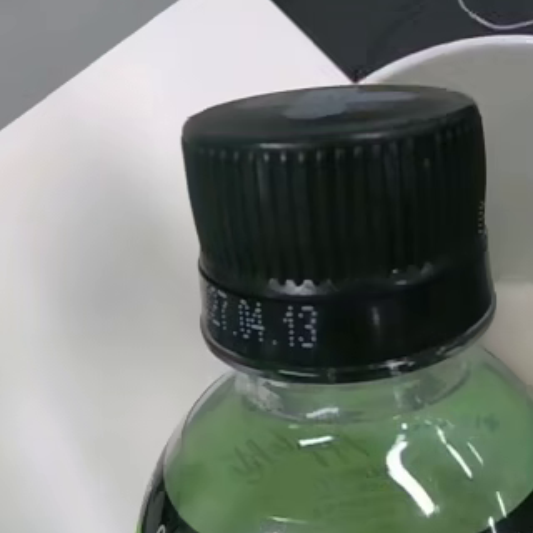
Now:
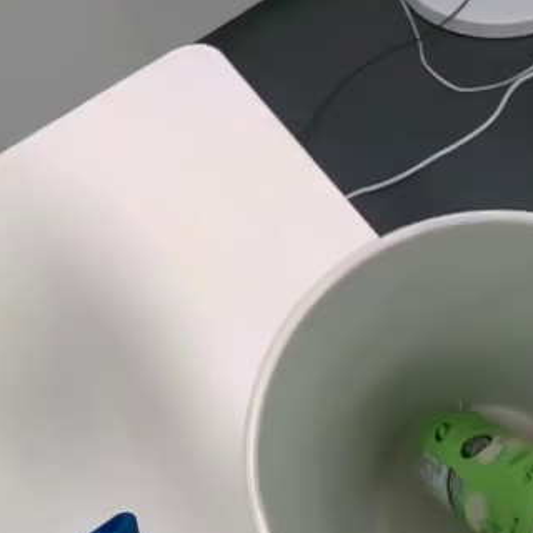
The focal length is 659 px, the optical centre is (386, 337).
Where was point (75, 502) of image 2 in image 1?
[135, 389]
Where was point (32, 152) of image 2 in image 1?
[82, 86]
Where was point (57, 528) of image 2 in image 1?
[120, 413]
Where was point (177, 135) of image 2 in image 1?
[213, 58]
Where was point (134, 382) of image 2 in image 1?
[183, 281]
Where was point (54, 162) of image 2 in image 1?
[102, 93]
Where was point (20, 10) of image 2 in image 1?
out of view
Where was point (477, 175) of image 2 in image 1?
hidden
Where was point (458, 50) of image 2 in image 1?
out of view
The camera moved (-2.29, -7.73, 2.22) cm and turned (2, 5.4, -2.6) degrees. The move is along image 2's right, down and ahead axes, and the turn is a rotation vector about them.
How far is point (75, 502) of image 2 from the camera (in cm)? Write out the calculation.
In image 1: (135, 389)
Lens distortion: small
Without the rotation = (135, 389) rotated by (-2, -5.4, 2.6) degrees = (57, 401)
Shift in y = 401 - 502 = -101 px
Pixels from centre = 401 - 337 = 64 px
Depth = (focal length · move down - pixels from centre · move ahead) / shift = (659 · (-7.73) - 64 · 2.22) / (-101) = (-5094.07 - 142.08) / (-101) = -5236.15 / (-101) = 51.8 cm
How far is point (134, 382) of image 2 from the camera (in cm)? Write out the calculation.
In image 1: (183, 281)
Lens distortion: small
Without the rotation = (183, 281) rotated by (-2, -5.4, 2.6) degrees = (116, 292)
Shift in y = 292 - 382 = -90 px
Pixels from centre = 292 - 337 = -45 px
Depth = (focal length · move down - pixels from centre · move ahead) / shift = (659 · (-7.73) - (-45) · 2.22) / (-90) = (-5094.07 - (-99.9)) / (-90) = -4994.17 / (-90) = 55.5 cm
